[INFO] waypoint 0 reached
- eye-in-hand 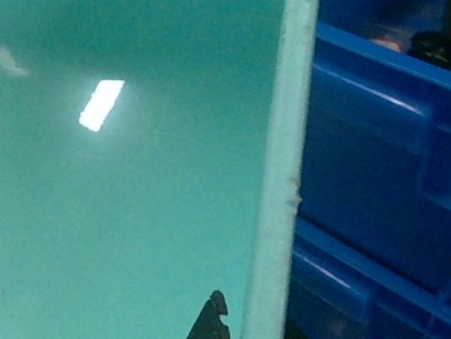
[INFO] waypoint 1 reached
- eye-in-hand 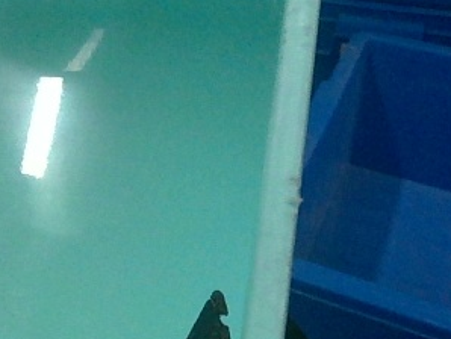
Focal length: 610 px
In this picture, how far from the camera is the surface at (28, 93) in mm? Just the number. 179
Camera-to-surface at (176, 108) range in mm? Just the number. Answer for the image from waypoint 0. 173
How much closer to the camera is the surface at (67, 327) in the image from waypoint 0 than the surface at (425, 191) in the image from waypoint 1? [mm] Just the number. 548
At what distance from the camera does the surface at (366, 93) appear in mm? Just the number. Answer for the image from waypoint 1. 654
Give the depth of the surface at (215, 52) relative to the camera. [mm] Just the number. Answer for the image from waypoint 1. 175
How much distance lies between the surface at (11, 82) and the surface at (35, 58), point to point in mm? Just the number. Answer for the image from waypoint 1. 10
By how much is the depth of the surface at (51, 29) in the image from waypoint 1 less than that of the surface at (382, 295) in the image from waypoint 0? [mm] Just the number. 248
